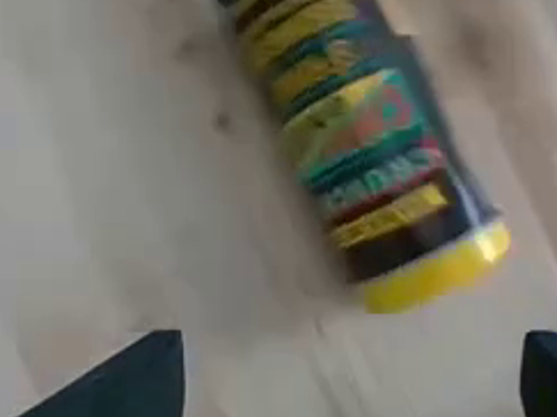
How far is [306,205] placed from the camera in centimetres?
25.0

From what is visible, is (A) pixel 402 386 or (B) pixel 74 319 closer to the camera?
(B) pixel 74 319

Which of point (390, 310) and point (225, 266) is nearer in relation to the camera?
point (390, 310)

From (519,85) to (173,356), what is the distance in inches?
8.68

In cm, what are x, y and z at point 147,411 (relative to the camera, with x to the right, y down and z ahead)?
(-1.5, 2.3, 8.5)

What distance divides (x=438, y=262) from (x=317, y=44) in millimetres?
71

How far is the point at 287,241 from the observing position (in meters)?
0.246

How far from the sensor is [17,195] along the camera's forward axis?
0.226 metres

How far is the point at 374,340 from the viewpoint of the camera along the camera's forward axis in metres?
0.248

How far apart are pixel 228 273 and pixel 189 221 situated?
2.1 centimetres

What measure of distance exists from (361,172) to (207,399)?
85 mm

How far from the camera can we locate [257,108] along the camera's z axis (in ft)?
0.822

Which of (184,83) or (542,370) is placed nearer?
(542,370)

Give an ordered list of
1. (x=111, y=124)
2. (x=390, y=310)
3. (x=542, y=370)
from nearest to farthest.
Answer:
(x=542, y=370), (x=390, y=310), (x=111, y=124)

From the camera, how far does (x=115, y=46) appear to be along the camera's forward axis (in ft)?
0.793

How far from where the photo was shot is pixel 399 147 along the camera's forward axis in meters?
0.210

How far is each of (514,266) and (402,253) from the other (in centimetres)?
7.6

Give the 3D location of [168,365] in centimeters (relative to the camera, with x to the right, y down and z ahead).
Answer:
(-1.4, 2.0, 9.4)

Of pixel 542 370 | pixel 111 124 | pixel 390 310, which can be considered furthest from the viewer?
pixel 111 124

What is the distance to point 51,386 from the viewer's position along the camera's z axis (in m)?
0.219

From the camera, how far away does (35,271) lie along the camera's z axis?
0.223m

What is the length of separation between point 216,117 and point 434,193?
0.257 ft

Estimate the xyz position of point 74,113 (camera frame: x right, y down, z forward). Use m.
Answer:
(-0.064, -0.030, 0.234)
